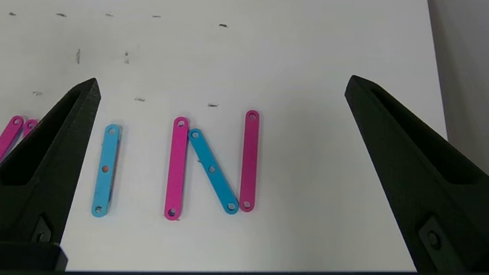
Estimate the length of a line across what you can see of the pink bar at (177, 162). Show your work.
Actual size ≈ 13.0 cm
Opposite edges: (172, 220), (181, 117)
Size in the image = √((181 - 172)² + (220 - 117)²) = 103 px
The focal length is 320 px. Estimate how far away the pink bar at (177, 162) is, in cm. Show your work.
Depth = focal length × actual size / size in the image = 320 × 13.0 / 103 = 40.4 cm
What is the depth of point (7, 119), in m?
0.470
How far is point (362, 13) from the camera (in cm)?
46.4
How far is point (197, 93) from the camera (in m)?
0.449
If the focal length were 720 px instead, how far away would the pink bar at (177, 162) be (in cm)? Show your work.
Depth = focal length × actual size / size in the image = 720 × 13.0 / 103 = 90.9 cm
